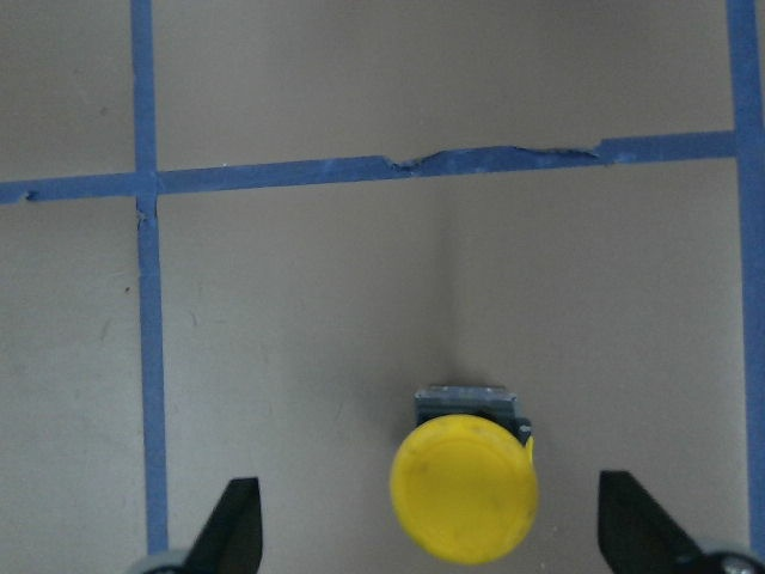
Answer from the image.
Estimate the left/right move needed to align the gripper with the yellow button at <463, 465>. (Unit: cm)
right: 1.3 cm
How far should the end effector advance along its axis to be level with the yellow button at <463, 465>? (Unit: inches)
0.8 in
